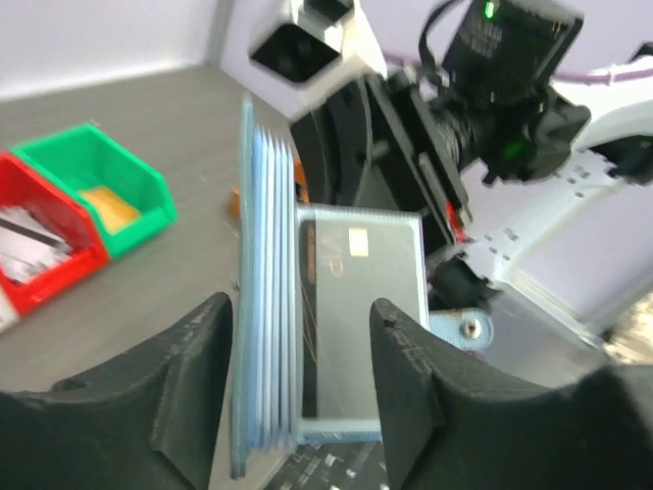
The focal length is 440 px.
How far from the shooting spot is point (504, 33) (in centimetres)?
24.0

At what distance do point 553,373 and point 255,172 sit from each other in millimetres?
755

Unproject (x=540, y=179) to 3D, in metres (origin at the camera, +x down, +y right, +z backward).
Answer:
(-0.049, 0.159, -0.336)

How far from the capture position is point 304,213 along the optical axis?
18.3 centimetres

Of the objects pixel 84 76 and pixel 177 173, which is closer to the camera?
pixel 177 173

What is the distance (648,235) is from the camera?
29.84 inches

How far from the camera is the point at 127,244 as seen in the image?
0.548 m

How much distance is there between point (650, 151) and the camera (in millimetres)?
465

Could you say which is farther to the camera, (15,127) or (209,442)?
(15,127)

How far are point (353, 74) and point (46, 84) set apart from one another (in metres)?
0.750

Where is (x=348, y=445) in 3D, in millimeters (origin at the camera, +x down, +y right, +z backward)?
(234, 25, -512)

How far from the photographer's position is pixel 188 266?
60.3cm

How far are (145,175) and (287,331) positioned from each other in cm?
51.6

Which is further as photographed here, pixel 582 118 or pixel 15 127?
pixel 15 127

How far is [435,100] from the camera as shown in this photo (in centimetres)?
28.0

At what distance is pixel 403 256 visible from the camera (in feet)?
0.635

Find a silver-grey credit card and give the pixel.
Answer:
[362, 295]

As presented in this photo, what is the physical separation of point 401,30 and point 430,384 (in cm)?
86.0
